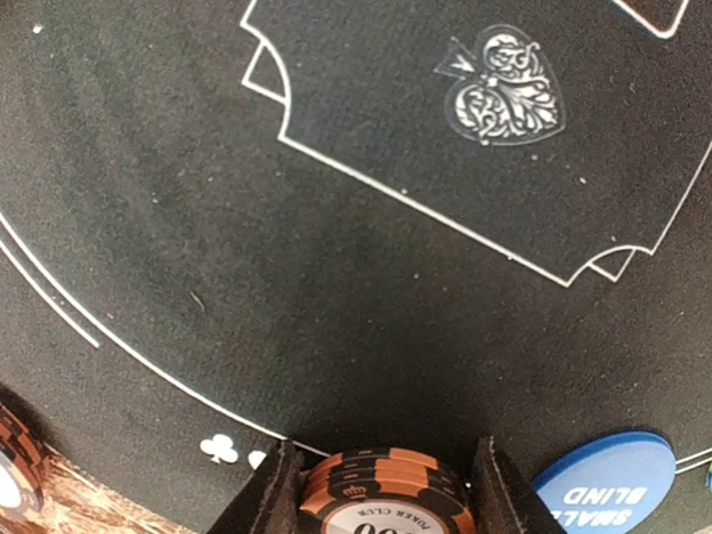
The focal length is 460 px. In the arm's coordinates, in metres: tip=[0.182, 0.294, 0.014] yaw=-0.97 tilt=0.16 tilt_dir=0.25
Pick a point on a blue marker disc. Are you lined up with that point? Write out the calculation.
Blue marker disc: pixel (607, 485)
Going straight down, the gripper lands at: (386, 468)
Gap right in the picture ~ 0.056 m
Gap up in the picture ~ -0.013 m
Picture right, in the arm's axes = (cos(yaw), sin(yaw)) = (cos(-0.97), sin(-0.97)) = (0.565, -0.825)
Picture up, in the arm's axes = (-sin(yaw), cos(yaw)) = (0.825, 0.565)
Move = gap right * picture right + gap up * picture up = 0.056 * (0.565, -0.825) + (-0.013) * (0.825, 0.565) = (0.021, -0.054) m
New position = tip + move = (0.182, 0.294) + (0.021, -0.054) = (0.203, 0.240) m
Length of the move = sqrt(0.021**2 + (-0.054)**2) = 0.058 m
Lined up (within 0.02 m)? 0.058 >= 0.02, so no
